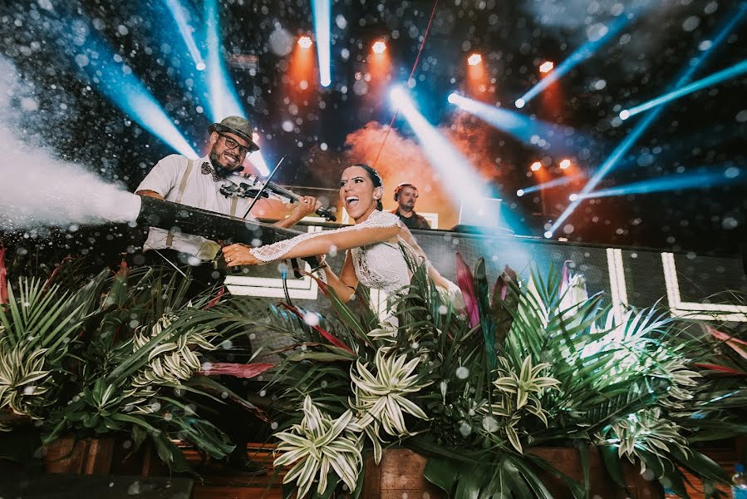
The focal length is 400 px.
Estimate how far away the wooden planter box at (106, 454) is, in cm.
73.8
